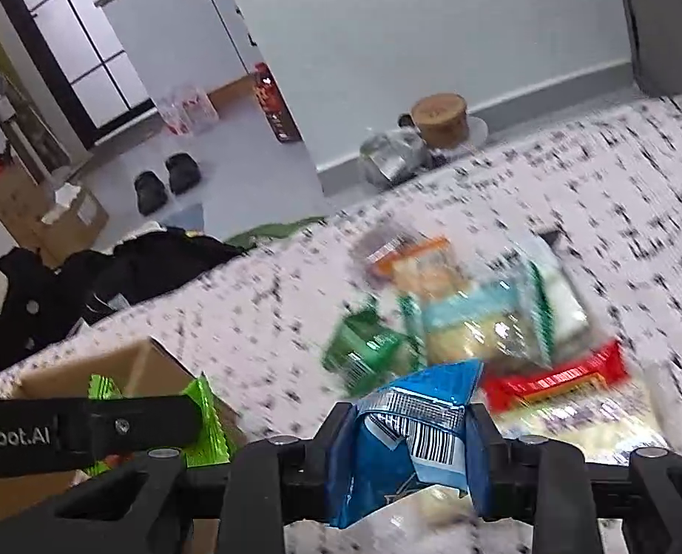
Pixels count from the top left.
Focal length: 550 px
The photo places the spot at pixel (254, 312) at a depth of 43.6 centimetres.
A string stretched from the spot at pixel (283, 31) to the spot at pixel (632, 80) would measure 95.5 centimetres.
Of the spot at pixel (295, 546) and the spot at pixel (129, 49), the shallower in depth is the spot at pixel (295, 546).
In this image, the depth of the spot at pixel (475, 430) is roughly 11.4 centimetres.
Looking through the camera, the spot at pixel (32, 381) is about 34.0 centimetres away.
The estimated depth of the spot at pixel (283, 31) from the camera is 127.4 centimetres.
